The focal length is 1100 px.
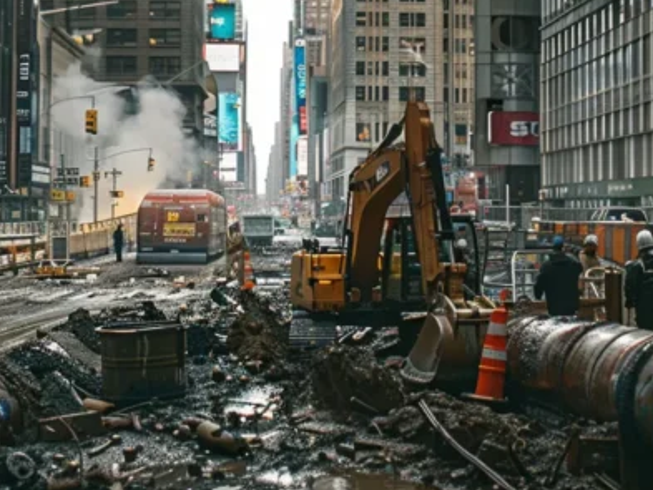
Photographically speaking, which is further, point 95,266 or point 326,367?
point 95,266

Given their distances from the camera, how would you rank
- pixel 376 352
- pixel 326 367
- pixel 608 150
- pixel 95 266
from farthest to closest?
pixel 608 150
pixel 95 266
pixel 376 352
pixel 326 367

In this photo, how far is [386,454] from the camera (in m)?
9.86

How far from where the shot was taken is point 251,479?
908 cm

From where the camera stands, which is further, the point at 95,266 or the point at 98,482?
the point at 95,266

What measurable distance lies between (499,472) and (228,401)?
173 inches

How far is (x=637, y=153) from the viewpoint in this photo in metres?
65.0

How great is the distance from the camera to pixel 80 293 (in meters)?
30.2

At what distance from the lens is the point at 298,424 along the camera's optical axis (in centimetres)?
1120

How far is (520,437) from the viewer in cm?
994

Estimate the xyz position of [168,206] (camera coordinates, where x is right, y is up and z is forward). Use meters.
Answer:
(-7.40, 1.80, 51.14)

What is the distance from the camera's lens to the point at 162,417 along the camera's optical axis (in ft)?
37.2

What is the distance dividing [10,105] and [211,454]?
227ft

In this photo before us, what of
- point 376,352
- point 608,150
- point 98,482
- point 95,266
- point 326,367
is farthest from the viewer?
point 608,150

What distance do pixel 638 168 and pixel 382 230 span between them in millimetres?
51223

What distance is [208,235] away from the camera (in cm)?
5266

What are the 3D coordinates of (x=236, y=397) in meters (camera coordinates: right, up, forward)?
(-1.06, -1.81, 12.95)

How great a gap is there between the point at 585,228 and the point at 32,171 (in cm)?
4985

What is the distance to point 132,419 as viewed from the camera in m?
10.9

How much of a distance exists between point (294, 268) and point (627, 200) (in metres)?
51.1

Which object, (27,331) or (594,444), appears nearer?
(594,444)

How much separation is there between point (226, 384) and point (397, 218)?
3.82m

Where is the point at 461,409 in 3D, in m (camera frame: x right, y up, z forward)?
(1.26, -1.55, 10.47)
